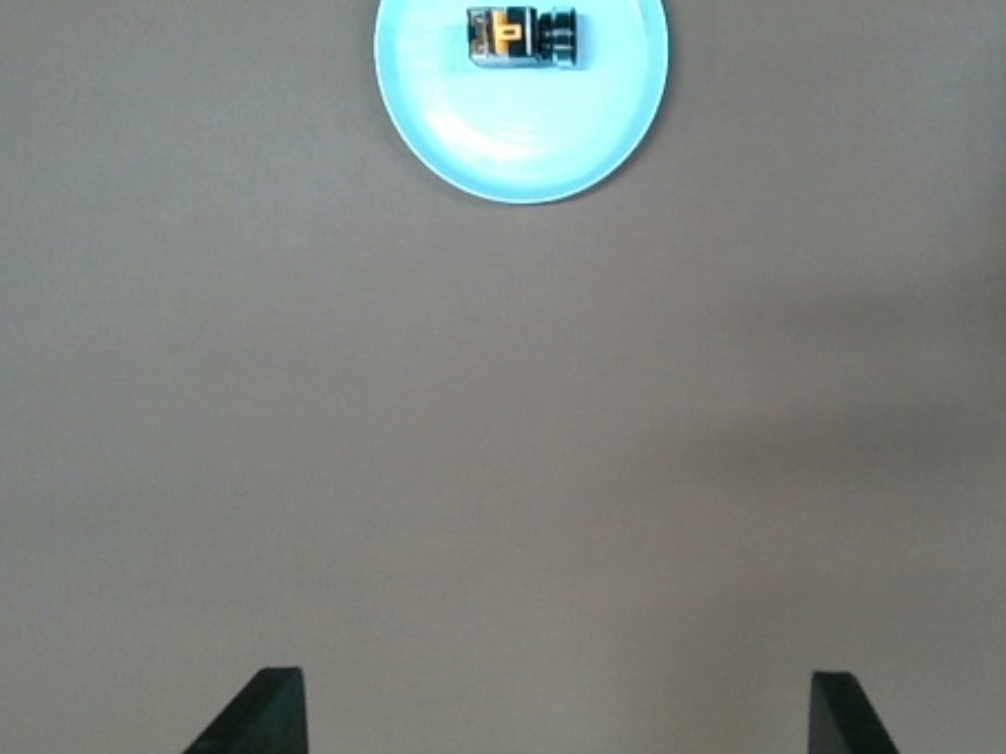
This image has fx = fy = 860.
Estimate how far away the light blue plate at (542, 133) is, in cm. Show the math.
Real span ≈ 18.5 cm
Edge pixels: (374, 48), (666, 48)
Span in the image = 666 - 374 = 292 px
Depth = focal length · real span / span in the image = 860 · 18.5 / 292 = 54.5 cm
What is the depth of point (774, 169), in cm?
56.6
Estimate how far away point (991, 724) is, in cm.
64.7
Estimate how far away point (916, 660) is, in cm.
63.8
